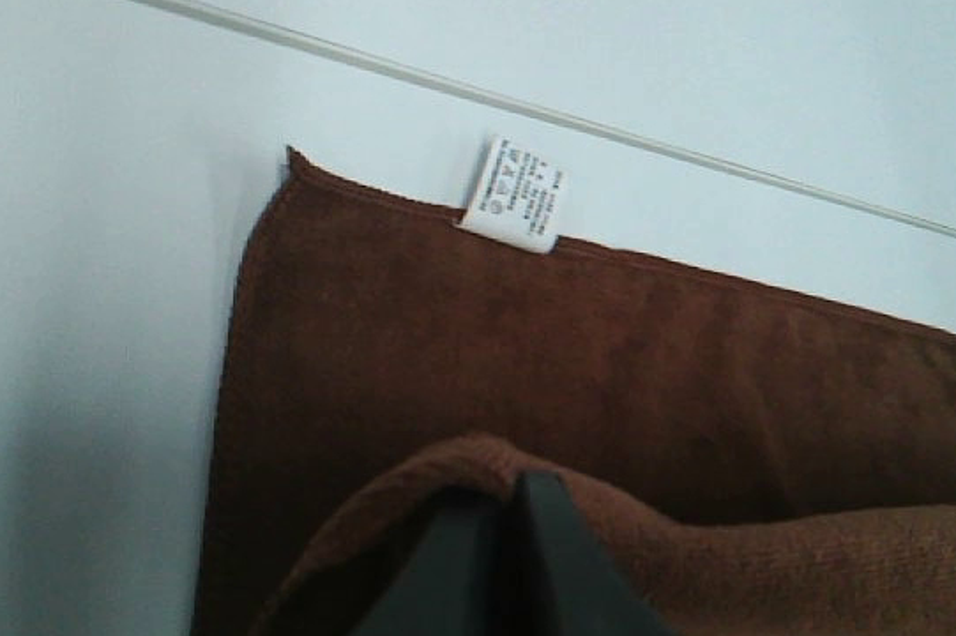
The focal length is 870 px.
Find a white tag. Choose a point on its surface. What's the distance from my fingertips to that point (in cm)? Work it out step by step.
Where the fingertips would meet: pixel (498, 536), depth: about 12.1 cm
White tag: pixel (513, 195), depth: about 22.6 cm
Ahead = object depth - fingertip depth = 22.6 - 12.1 = 10.5 cm
Right of the fingertips: about 0.4 cm
Down from the fingertips: about -6.1 cm
Distance = sqrt(ahead^2 + right^2 + down^2) = sqrt(10.5^2 + 0.4^2 + (-6.1)^2) = 12.1 cm
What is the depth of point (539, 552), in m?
0.094
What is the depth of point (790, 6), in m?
0.328
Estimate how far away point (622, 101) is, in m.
0.267
